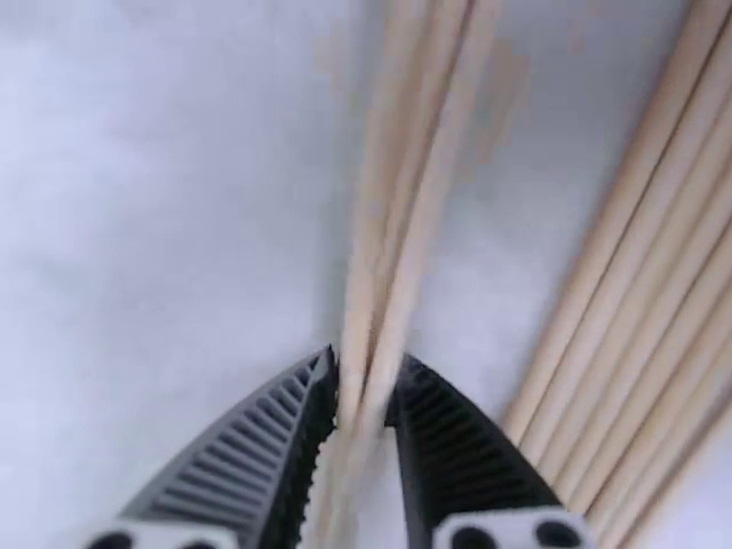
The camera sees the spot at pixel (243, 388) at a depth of 136 mm.
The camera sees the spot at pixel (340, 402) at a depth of 123 mm.
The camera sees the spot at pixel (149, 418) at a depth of 143 mm.
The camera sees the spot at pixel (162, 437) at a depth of 145 mm.
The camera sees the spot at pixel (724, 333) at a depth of 115 mm.
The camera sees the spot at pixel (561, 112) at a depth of 105 mm.
